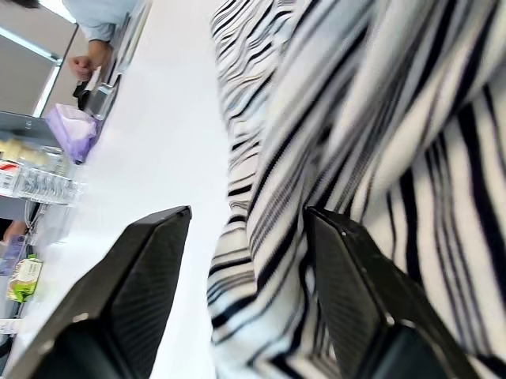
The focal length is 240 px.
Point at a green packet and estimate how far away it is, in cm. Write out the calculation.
Position in the image: (21, 286)
Endpoints: (12, 275), (36, 282)
Apparent size = sqrt((36 - 12)**2 + (282 - 275)**2) = 25 px
Physical size ~ 5.8 cm
Distance = focal length * physical size / apparent size = 240 * 5.8 / 25 = 55.7 cm
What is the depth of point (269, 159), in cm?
9.6
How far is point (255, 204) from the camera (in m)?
0.097
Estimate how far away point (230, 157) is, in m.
0.150
